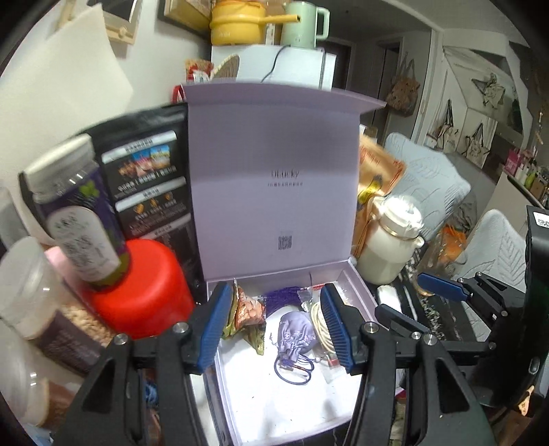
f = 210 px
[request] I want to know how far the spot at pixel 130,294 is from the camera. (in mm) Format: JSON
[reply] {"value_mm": 140}
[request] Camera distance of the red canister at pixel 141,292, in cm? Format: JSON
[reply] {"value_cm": 14.5}
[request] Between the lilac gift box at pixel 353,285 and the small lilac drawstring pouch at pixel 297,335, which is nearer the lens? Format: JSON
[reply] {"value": "small lilac drawstring pouch"}
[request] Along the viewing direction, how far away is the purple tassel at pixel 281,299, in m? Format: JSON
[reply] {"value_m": 0.313}
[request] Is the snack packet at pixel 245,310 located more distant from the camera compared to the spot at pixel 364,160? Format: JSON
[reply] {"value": false}
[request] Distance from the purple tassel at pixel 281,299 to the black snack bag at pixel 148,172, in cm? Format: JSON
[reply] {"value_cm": 25.5}
